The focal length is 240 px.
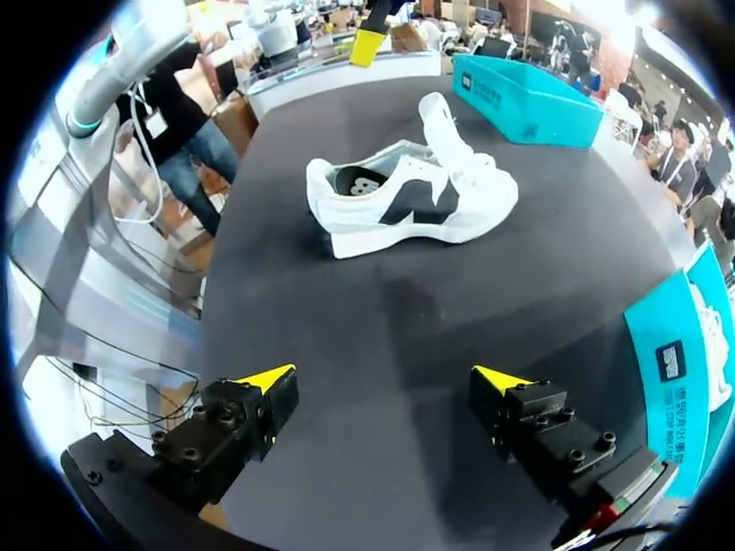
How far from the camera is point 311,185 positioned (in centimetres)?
24.1

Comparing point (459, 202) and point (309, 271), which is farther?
point (309, 271)

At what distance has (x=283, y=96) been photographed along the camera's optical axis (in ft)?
3.183

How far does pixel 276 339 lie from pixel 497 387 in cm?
27.4

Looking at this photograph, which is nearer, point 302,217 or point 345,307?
point 345,307

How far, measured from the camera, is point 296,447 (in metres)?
0.219

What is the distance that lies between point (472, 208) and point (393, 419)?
0.261 metres

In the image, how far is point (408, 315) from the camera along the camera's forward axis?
0.912 ft

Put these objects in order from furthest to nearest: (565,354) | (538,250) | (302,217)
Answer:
(302,217) → (538,250) → (565,354)

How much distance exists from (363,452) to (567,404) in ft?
0.811

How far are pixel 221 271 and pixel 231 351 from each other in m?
0.147

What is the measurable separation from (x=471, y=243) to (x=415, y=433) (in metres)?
0.247

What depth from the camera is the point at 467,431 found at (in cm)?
21.1

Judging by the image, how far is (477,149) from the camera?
0.408 meters

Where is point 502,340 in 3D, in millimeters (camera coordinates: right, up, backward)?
(137, -67, -251)

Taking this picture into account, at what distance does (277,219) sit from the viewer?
0.376 metres

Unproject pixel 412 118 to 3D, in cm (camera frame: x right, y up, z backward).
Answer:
(7.0, 39.8, -48.7)

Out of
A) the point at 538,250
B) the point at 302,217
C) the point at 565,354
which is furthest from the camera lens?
the point at 302,217

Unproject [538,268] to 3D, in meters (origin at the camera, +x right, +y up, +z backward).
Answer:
(0.212, 0.020, -0.284)

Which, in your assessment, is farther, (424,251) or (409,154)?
(424,251)

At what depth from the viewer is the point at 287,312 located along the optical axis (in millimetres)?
296

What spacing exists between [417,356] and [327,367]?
0.337ft

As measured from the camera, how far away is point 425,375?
0.245m
